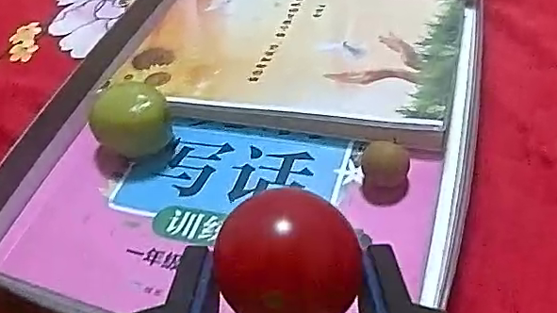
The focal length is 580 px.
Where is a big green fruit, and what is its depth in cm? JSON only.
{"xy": [127, 120], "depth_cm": 29.2}
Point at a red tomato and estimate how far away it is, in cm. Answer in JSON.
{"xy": [285, 252], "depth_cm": 10.7}
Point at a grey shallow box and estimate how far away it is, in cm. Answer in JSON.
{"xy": [54, 128], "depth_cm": 31.7}
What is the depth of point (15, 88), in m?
0.372
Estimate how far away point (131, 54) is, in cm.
37.2
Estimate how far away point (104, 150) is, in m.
0.321
